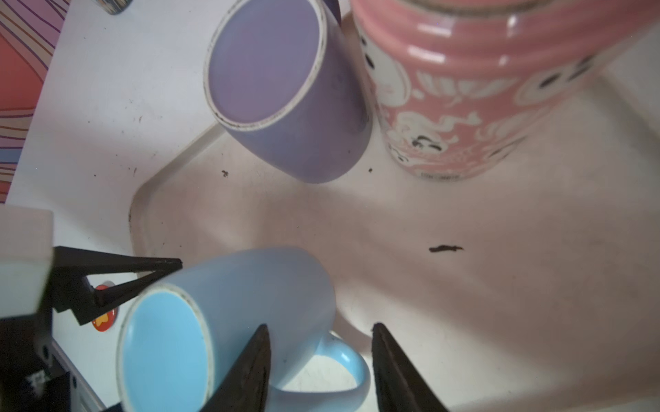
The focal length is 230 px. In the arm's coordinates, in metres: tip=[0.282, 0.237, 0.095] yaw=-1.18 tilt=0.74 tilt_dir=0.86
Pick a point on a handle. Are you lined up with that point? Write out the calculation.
Handle: pixel (331, 348)
Going straight down, the gripper lands at: (355, 298)
Error right in the image ≈ -0.009 m
Error up in the image ≈ -0.022 m
Image right, in the arm's axes = (cos(yaw), sin(yaw)) = (cos(-1.18), sin(-1.18)) = (0.381, -0.925)
Image up, in the arm's axes = (-sin(yaw), cos(yaw)) = (0.925, 0.381)
Move = error right · image right + error up · image up = -0.009 · (0.381, -0.925) + (-0.022) · (0.925, 0.381) = (-0.024, 0.000) m
Goal = tip + move = (0.282, 0.237) + (-0.024, 0.000) = (0.258, 0.237) m
Distance to move = √((-0.024)² + 0.000²) = 0.024 m
Lined up (within 0.02 m)? 0.024 ≥ 0.02, so no
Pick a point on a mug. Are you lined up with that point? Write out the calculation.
Mug: pixel (285, 98)
Going straight down, the gripper lands at: (355, 298)
Error right in the image ≈ -0.011 m
Error up in the image ≈ 0.097 m
Image right, in the arm's axes = (cos(yaw), sin(yaw)) = (cos(-1.18), sin(-1.18)) = (0.381, -0.925)
Image up, in the arm's axes = (-sin(yaw), cos(yaw)) = (0.925, 0.381)
Move = error right · image right + error up · image up = -0.011 · (0.381, -0.925) + 0.097 · (0.925, 0.381) = (0.086, 0.047) m
Goal = tip + move = (0.282, 0.237) + (0.086, 0.047) = (0.368, 0.284) m
Distance to move = √(0.086² + 0.047²) = 0.098 m
Lined up (within 0.02 m)? 0.098 ≥ 0.02, so no
